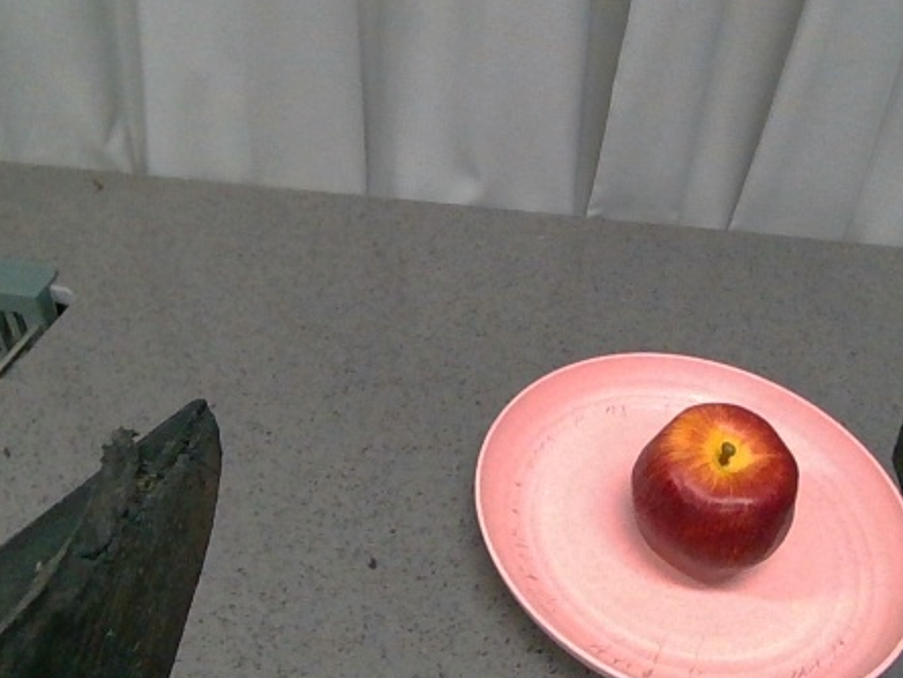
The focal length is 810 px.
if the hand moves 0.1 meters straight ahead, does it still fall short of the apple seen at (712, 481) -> Yes
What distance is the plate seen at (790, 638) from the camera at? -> Along the camera's viewing axis, the plate seen at (790, 638) is 0.385 meters out.
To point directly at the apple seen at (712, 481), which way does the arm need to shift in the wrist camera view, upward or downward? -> In my own camera frame, to point at the apple seen at (712, 481) I have to go down.
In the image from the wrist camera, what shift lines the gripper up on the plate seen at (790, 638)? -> The sideways and vertical offset from the gripper's axis to the plate seen at (790, 638) is 0.141 meters right and 0.274 meters down.
